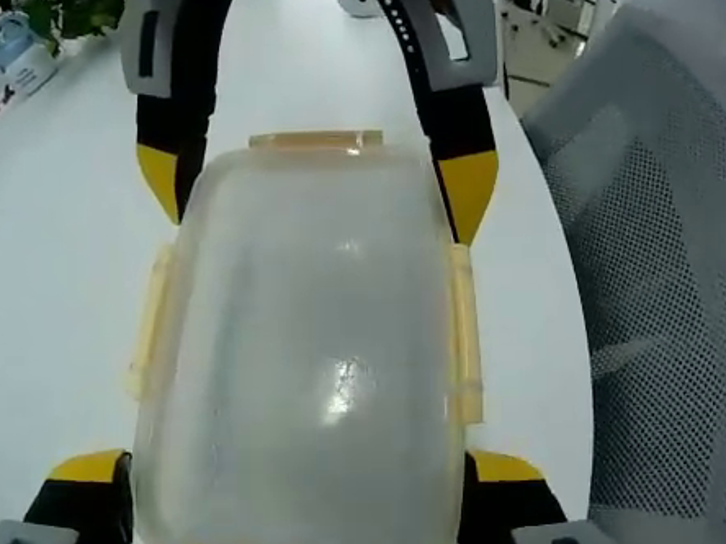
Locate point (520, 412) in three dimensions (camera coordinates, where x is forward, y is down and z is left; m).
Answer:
(0.161, 0.072, -0.087)

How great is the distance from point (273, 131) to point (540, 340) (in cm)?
24.4

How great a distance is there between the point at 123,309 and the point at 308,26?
405mm

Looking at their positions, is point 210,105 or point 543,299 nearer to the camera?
point 210,105

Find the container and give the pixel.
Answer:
(298,373)

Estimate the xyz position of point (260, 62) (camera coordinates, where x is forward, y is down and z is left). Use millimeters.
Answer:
(320, -233, 102)

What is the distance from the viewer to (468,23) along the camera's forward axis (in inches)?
3.31

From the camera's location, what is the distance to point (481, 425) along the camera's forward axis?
158mm

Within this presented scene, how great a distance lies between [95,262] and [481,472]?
26.8 centimetres

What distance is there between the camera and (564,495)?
13.7cm

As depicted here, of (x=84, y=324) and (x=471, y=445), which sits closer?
(x=471, y=445)

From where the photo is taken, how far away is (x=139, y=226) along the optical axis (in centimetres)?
21.4

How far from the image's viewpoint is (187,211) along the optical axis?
0.456 ft

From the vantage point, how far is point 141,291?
0.189 m

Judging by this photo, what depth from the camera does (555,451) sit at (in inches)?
5.87

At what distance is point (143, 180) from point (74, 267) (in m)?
0.091

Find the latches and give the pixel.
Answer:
(147,327)

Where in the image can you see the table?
(5, 307)

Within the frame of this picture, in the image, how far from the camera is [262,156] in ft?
0.538

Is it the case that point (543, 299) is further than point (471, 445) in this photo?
Yes
